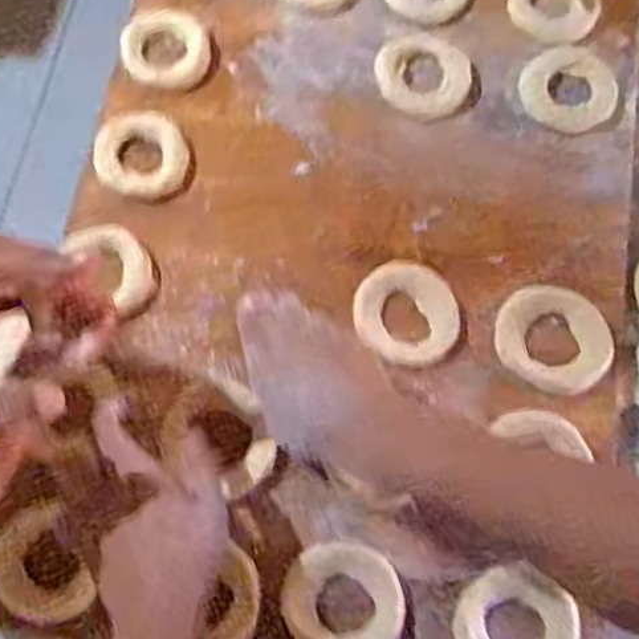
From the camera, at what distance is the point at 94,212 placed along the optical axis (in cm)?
67.9

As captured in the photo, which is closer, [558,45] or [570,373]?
[570,373]

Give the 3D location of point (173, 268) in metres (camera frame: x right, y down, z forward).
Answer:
(-0.111, -0.039, 0.668)

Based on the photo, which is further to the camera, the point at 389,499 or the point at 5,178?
the point at 5,178

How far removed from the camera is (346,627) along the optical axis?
0.58 meters

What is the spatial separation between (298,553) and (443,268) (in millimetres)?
236

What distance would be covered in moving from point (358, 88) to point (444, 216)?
0.13 m

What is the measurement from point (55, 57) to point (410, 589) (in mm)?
1727

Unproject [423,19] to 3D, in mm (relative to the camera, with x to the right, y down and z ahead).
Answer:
(86, -249, 738)

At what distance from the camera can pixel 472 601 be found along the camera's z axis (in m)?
0.58

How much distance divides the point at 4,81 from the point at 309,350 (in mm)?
1613

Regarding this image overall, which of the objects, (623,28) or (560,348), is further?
(623,28)

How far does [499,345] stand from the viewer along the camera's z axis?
25.45 inches

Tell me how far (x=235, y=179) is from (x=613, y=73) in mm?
324

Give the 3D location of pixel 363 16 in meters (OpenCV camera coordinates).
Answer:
(0.037, -0.255, 0.750)

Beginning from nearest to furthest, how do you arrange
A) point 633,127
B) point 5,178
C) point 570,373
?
point 570,373, point 633,127, point 5,178

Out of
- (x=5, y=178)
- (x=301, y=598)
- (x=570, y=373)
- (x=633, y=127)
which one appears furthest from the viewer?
(x=5, y=178)

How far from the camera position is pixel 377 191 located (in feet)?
2.28

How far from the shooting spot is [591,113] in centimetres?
72.1

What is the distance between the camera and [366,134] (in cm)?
70.8

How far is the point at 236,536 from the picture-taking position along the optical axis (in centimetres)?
58.6

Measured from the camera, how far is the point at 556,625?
57.4cm

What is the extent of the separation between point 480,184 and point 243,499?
1.003 feet
